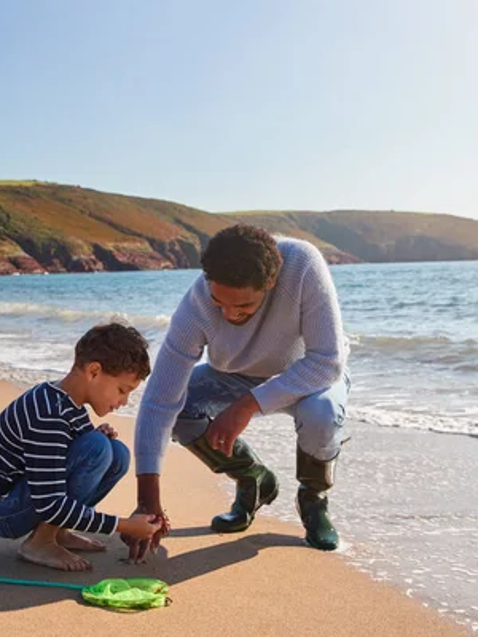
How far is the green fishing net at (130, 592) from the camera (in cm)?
241.4
